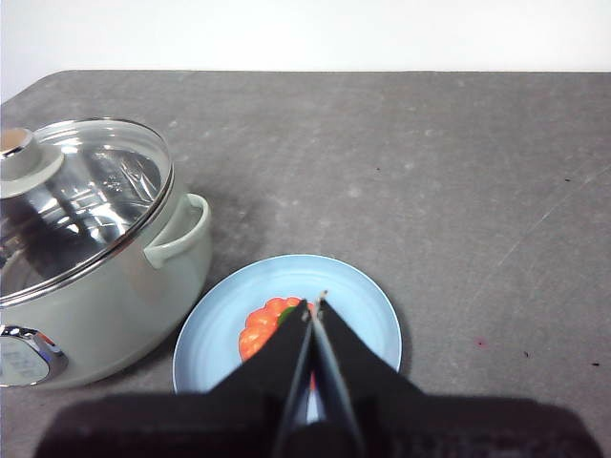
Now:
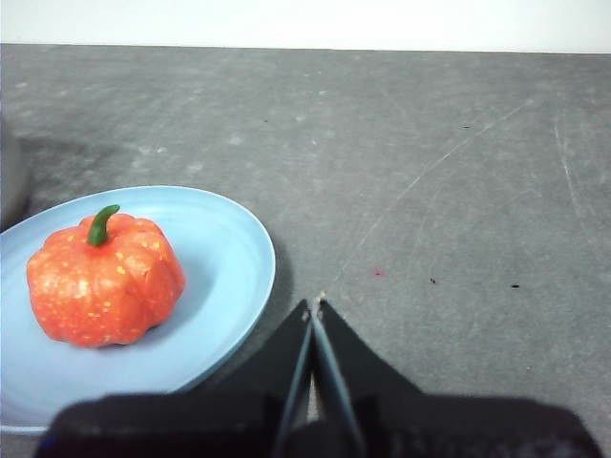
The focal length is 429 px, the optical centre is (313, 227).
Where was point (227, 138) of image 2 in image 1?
[347, 190]
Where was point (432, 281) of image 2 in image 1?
[526, 353]
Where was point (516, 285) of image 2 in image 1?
[597, 363]
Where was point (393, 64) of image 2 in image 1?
[498, 91]
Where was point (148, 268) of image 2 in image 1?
hidden
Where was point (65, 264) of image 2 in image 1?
hidden
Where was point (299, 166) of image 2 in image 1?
[410, 224]
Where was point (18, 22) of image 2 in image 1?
[156, 51]
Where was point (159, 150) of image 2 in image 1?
[294, 202]
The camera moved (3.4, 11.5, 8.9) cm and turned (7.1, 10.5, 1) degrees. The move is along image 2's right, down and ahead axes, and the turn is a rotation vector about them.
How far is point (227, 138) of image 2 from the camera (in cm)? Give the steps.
Same point in image 1: (347, 190)
Lens distortion: small
With the camera's turn undone = (347, 190) rotated by (-7.1, -10.5, -1) degrees = (268, 243)
Parallax in y = 243 - 138 = 105 px
Pixels from centre = 243 - 227 = 16 px
Depth = (focal length × move down - pixels from centre × move ahead) / parallax = (429 × 11.5 - 16 × 8.9) / 105 = (4933.5 - 142.4) / 105 = 4791.1 / 105 = 45.6 cm
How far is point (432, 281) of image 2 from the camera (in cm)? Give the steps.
Same point in image 1: (526, 353)
Lens distortion: small
With the camera's turn undone = (526, 353) rotated by (-7.1, -10.5, -1) degrees = (444, 399)
Parallax in y = 399 - 281 = 118 px
Pixels from centre = 399 - 227 = 172 px
Depth = (focal length × move down - pixels from centre × move ahead) / parallax = (429 × 11.5 - 172 × 8.9) / 118 = (4933.5 - 1530.8) / 118 = 3402.7 / 118 = 28.8 cm
